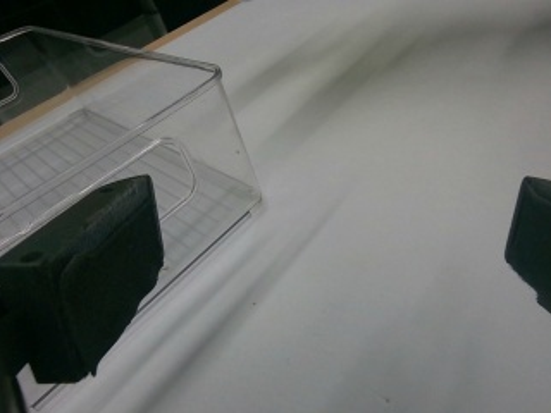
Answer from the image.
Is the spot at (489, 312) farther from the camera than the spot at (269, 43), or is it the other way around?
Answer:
The spot at (269, 43) is the farther one.
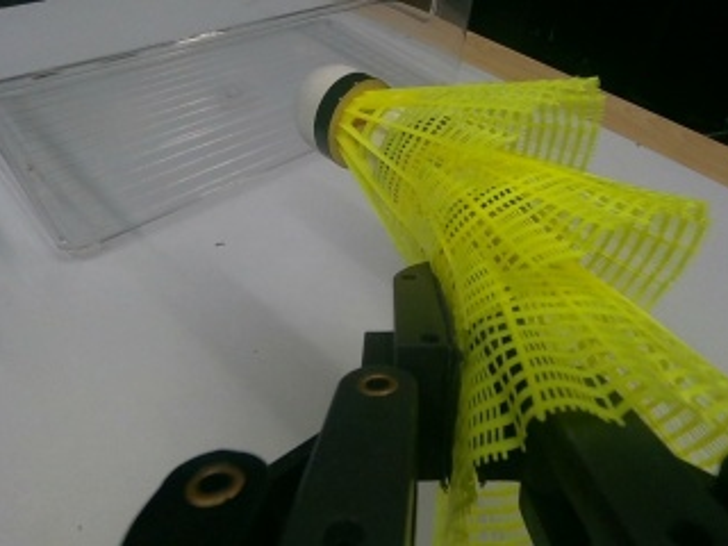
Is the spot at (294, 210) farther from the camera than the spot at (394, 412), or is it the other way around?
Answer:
The spot at (294, 210) is the farther one.
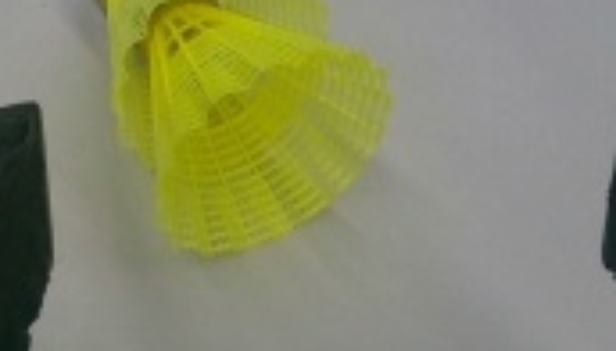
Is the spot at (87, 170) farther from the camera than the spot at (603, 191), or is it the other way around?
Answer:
The spot at (603, 191) is the farther one.
